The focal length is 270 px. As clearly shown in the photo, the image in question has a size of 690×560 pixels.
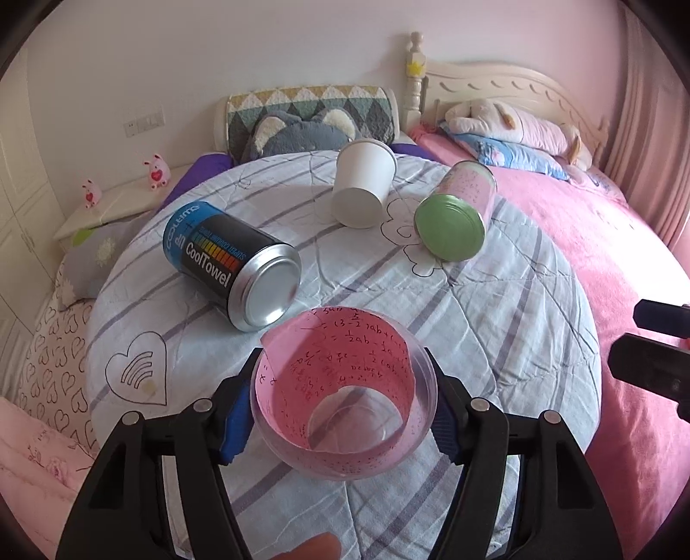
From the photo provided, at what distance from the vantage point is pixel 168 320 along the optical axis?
0.592 feet

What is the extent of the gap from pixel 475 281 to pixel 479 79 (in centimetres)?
134.5

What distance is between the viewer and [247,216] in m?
0.28

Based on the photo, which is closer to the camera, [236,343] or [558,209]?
[236,343]

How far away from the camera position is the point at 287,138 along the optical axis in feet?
2.65

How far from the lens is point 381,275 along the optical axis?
0.22 meters

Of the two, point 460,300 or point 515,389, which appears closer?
point 515,389

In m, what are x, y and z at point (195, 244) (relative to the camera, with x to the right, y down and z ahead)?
(-0.098, -0.027, 0.162)

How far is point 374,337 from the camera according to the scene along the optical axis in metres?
0.11

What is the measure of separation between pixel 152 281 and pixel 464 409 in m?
0.26

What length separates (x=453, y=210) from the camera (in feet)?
0.66

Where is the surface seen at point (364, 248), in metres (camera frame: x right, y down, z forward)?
(0.024, -0.033, 0.247)

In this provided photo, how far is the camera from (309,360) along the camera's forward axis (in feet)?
0.36

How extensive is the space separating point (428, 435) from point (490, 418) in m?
0.08

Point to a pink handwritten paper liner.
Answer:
(345, 387)

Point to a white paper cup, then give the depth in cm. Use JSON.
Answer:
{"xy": [362, 189], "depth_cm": 23.4}

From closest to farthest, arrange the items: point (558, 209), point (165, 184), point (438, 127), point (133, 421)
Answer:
point (133, 421) → point (558, 209) → point (165, 184) → point (438, 127)

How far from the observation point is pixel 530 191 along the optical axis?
2.357 ft

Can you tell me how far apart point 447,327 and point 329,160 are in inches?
13.08
